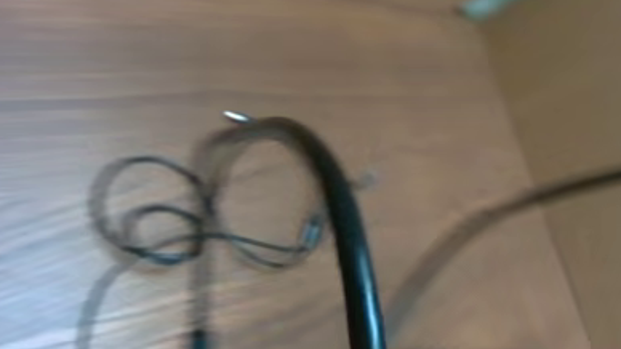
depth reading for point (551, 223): 39in
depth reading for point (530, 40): 39in
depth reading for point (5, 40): 21in
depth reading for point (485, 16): 42in
